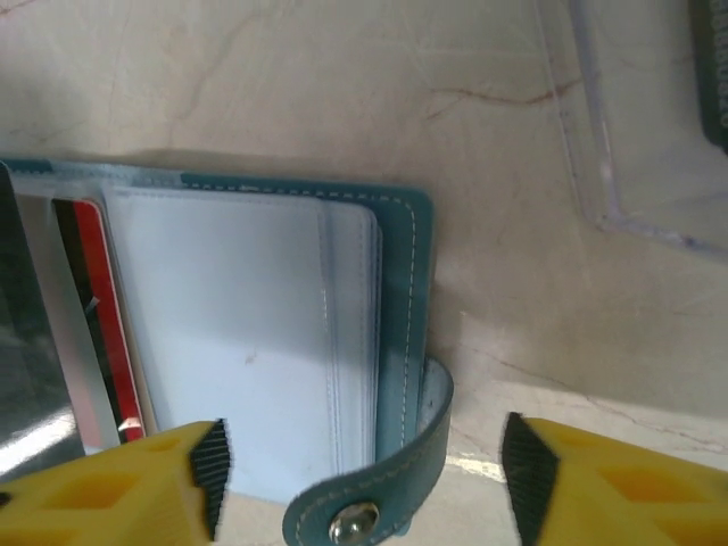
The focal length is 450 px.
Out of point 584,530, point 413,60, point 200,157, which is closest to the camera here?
point 584,530

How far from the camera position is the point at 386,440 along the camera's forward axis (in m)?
0.120

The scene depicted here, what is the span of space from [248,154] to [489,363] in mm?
74

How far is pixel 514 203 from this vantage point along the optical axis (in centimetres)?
9.0

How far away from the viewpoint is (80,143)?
0.374ft

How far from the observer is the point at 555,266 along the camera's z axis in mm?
92

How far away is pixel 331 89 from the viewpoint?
0.297 ft

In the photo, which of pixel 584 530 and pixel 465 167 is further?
pixel 465 167

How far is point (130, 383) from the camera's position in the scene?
132mm

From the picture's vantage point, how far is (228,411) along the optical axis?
12.8 cm

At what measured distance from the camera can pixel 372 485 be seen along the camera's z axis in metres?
0.080

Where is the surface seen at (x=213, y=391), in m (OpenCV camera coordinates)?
(-0.041, 0.033, 0.126)

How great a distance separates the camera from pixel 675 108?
75 mm

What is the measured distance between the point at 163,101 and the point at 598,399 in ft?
0.398

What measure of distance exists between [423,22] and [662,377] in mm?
88

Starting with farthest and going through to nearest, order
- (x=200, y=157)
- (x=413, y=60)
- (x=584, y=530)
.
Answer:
(x=200, y=157) > (x=413, y=60) > (x=584, y=530)

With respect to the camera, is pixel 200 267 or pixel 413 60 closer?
pixel 413 60

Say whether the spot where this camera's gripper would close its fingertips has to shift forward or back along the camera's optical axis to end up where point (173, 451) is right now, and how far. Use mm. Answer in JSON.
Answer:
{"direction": "back", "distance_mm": 17}

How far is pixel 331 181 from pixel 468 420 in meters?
0.069

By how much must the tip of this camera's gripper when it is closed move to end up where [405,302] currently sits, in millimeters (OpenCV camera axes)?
(9, -29, 8)

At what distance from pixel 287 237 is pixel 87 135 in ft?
0.200

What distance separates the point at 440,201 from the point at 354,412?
59 millimetres

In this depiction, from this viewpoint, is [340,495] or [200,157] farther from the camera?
[200,157]

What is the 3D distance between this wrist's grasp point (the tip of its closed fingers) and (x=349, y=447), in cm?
3.2

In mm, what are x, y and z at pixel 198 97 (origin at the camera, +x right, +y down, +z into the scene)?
(-36, -40, 99)

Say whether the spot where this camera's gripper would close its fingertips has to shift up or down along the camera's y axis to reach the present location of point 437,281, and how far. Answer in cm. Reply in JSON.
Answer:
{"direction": "up", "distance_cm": 3.4}

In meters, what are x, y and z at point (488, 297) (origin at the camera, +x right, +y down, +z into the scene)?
(0.029, 0.005, 0.099)
